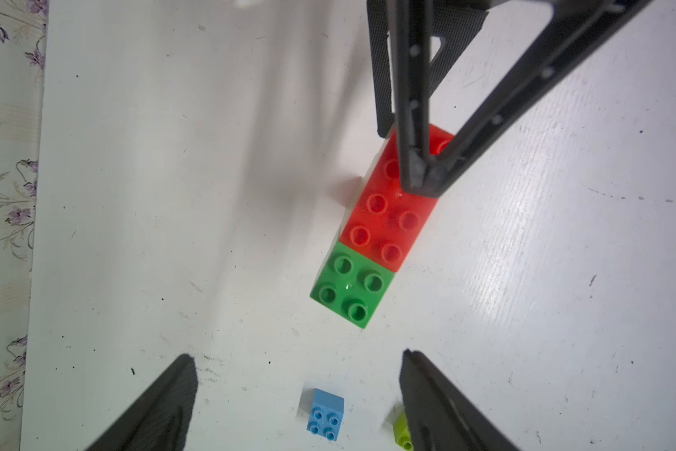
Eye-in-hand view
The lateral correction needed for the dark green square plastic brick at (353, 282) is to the right.
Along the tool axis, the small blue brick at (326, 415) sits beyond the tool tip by ten centimetres.
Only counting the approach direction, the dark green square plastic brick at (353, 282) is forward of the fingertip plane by four centimetres.
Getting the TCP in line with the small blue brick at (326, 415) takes two centimetres right and twenty-one centimetres down.
